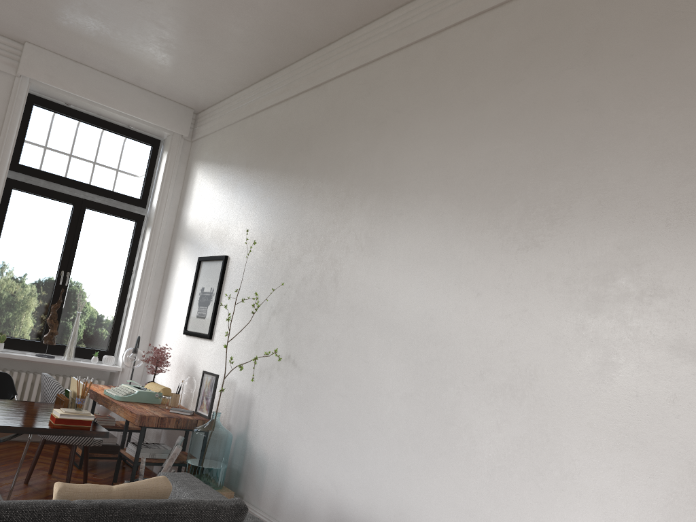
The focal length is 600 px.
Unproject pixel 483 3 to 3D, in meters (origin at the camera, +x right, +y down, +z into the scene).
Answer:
(0.83, -1.66, 3.70)

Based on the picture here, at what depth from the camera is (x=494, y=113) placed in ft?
11.3

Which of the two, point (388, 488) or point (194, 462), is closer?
point (388, 488)

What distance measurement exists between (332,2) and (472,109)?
5.24 ft

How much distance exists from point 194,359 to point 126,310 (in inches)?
65.2

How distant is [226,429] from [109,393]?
1308mm

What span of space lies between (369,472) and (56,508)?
6.39 ft

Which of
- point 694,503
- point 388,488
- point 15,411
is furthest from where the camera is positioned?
point 15,411

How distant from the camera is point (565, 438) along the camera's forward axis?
2.69 meters

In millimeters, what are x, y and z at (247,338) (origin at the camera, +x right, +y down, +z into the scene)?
(-864, 548, 5158)

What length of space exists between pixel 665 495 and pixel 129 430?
4954mm

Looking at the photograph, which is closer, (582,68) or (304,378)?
(582,68)

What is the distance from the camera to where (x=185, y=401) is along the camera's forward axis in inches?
205

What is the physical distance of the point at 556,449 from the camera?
8.90 ft

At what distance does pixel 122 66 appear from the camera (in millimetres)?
6261

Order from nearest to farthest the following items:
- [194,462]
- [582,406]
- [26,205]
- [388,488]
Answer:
[582,406] < [388,488] < [194,462] < [26,205]

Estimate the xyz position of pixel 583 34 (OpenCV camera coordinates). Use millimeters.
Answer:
(1207, -1229, 3087)

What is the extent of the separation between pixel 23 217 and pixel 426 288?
4867mm

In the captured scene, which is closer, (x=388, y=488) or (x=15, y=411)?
(x=388, y=488)

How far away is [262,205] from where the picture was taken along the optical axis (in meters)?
5.47

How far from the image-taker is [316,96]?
5.12 meters

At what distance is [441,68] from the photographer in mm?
3907

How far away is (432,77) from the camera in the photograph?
3960mm
